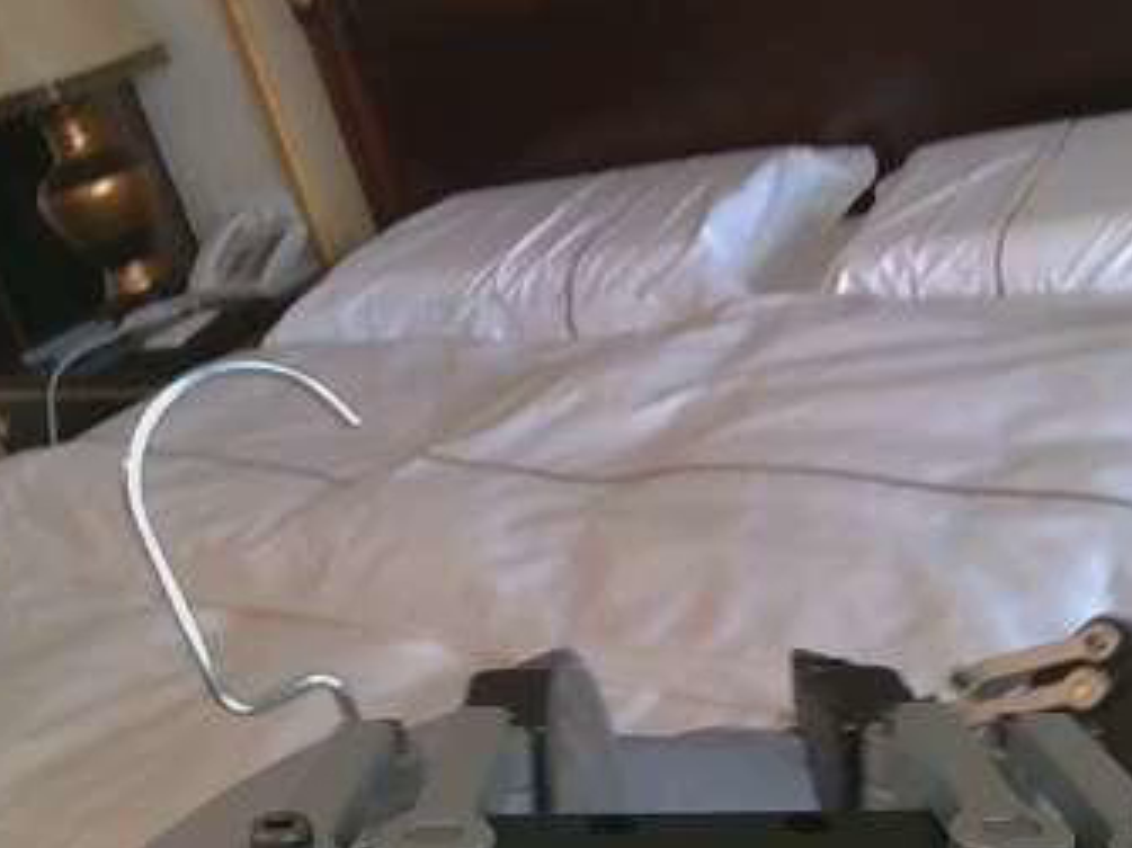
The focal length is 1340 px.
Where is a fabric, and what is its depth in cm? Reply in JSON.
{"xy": [640, 248], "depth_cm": 165.8}
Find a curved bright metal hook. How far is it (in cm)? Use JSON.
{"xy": [272, 697], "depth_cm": 98.7}
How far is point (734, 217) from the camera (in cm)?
166.4
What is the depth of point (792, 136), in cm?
186.8
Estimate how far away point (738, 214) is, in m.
1.673
